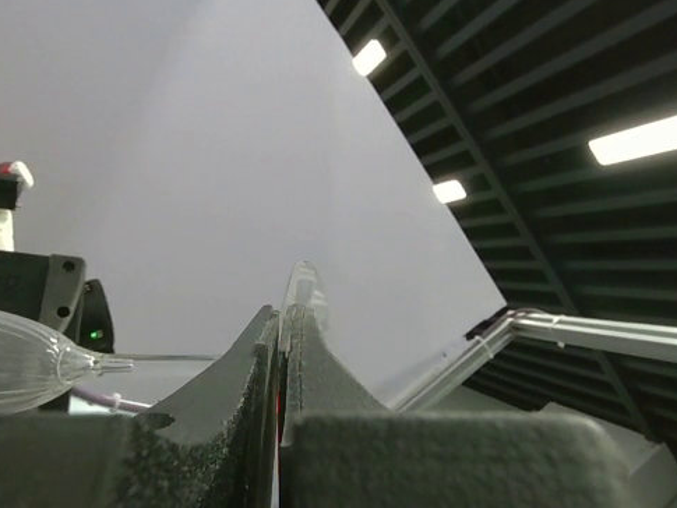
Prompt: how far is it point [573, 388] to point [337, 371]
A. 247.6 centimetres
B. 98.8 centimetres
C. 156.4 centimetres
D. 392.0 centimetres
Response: D

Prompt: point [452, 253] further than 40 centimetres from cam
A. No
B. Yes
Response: B

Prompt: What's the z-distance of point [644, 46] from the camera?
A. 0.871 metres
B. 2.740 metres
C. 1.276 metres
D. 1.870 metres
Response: D

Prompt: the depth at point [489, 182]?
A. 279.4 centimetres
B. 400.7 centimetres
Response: A

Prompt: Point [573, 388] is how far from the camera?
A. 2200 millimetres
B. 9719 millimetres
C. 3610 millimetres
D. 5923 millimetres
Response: C

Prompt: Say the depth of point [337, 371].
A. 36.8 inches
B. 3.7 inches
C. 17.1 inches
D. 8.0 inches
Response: B

